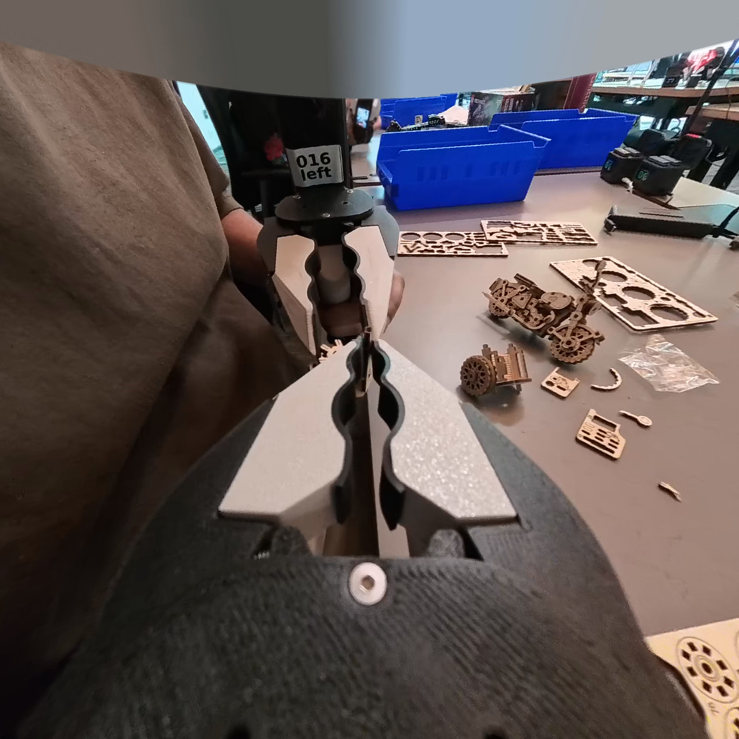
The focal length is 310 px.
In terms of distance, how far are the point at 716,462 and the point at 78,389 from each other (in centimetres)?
37.8

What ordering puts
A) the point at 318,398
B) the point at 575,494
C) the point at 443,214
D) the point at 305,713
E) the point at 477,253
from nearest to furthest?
1. the point at 305,713
2. the point at 318,398
3. the point at 575,494
4. the point at 477,253
5. the point at 443,214

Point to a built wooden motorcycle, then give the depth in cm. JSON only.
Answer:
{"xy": [547, 316], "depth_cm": 29.9}

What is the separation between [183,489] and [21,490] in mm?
82

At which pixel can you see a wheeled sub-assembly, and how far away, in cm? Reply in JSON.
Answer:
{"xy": [492, 372], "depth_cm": 25.0}

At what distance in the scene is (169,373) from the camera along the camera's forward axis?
191 mm

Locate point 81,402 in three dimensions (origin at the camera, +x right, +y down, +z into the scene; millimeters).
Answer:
(-114, 13, 123)

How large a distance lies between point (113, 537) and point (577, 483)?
0.271m

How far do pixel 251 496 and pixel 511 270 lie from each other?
45.8 centimetres

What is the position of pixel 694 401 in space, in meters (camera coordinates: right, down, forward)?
(0.270, 0.026, 0.258)

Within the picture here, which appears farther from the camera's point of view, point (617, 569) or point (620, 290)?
point (620, 290)

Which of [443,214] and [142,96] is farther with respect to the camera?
[443,214]

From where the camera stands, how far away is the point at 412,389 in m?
0.100

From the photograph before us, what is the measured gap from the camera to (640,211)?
0.517 meters

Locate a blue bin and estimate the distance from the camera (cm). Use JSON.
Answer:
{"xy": [455, 172], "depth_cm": 57.9}

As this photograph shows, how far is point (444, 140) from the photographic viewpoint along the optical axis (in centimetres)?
71.8

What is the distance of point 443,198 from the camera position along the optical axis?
61.6 centimetres

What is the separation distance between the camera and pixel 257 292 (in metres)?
0.387

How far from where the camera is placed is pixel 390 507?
0.076 metres

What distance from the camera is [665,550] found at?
0.182 meters
